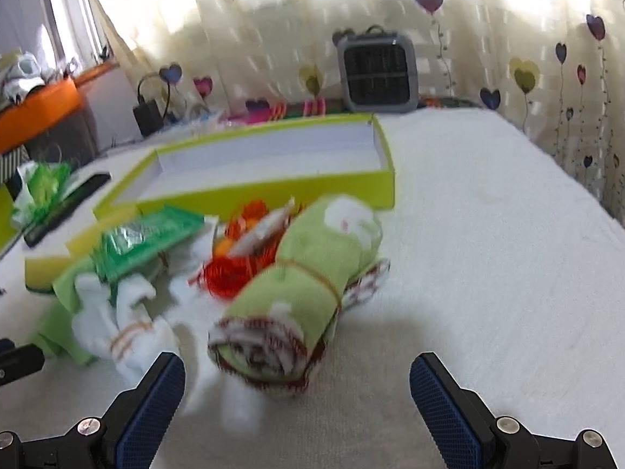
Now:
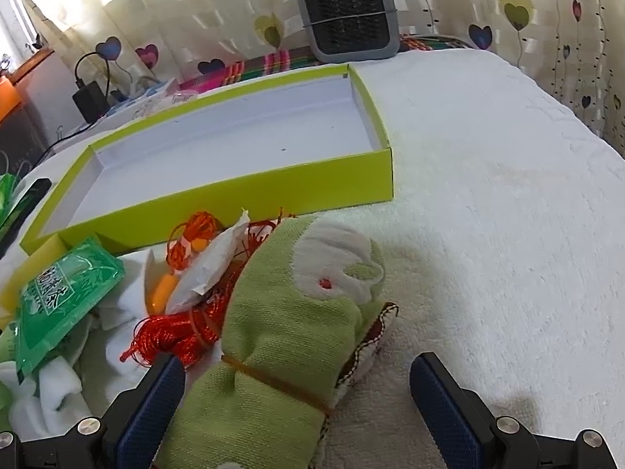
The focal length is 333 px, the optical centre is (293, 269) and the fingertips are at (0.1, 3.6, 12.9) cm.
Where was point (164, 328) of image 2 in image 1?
[226, 265]
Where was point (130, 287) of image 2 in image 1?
[202, 238]
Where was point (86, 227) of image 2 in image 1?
[156, 203]
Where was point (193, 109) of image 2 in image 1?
[242, 135]
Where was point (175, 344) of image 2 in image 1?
[232, 278]
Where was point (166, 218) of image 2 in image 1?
[226, 204]
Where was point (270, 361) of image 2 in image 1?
[310, 258]
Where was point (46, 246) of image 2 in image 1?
[121, 212]
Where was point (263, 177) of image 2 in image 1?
[301, 181]
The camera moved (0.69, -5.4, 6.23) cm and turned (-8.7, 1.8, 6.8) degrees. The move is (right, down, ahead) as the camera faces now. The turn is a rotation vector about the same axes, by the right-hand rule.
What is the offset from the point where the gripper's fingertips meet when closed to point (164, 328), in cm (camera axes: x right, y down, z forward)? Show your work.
Same point in image 1: (226, 265)
Lens distortion: small
With the camera's turn undone = (226, 265) rotated by (8.7, -1.8, -6.8) degrees = (211, 223)
Parallax in y = 223 - 328 = -105 px
Pixels from centre = 223 - 269 = -46 px
Depth = (focal length * move down - pixels from centre * move ahead) / parallax = (333 * (-5.4) - (-46) * 6.23) / (-105) = (-1798.2 - (-286.58)) / (-105) = -1511.62 / (-105) = 14.4 cm
Right of the camera ≈ -6.0 cm
Down from the camera ≈ 2.7 cm
From the fingertips = (right, down, depth) - fingertips = (-6.0, 2.7, 14.4) - (0.1, 3.6, 12.9) = (-6.1, -0.9, 1.5) cm
Between the fingers? no
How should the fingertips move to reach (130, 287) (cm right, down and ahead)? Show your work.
Same point in image 1: (202, 238)
Lens distortion: large, but it mostly cancels out here
With the camera's turn undone = (202, 238) rotated by (8.7, -1.8, -6.8) degrees = (182, 198)
Parallax in y = 198 - 287 = -89 px
Pixels from centre = 198 - 269 = -71 px
Depth = (focal length * move down - pixels from centre * move ahead) / parallax = (333 * (-5.4) - (-71) * 6.23) / (-89) = (-1798.2 - (-442.33)) / (-89) = -1355.87 / (-89) = 15.2 cm
Right of the camera ≈ -8.1 cm
Down from the camera ≈ 0.9 cm
From the fingertips = (right, down, depth) - fingertips = (-8.1, 0.9, 15.2) - (0.1, 3.6, 12.9) = (-8.2, -2.7, 2.3) cm
Between the fingers? no
